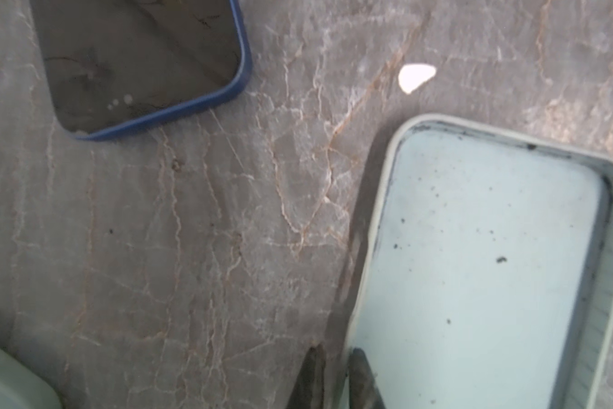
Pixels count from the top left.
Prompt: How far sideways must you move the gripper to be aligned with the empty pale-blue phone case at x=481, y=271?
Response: I'd say 5cm right.

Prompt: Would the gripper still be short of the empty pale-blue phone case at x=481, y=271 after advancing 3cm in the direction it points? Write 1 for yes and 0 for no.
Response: 0

